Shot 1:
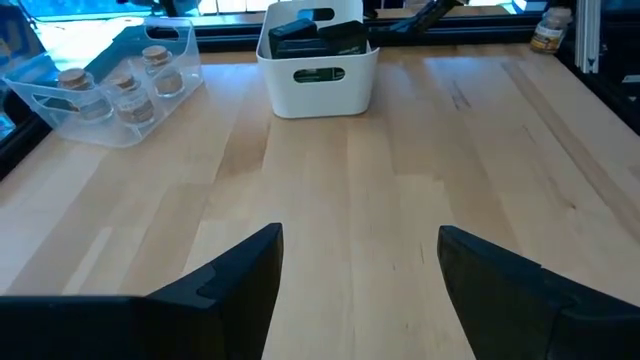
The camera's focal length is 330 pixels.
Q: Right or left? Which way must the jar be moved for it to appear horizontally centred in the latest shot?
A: Right
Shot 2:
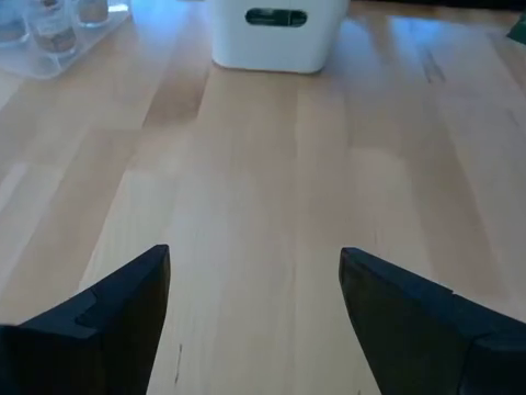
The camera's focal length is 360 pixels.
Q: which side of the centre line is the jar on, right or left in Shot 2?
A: Left
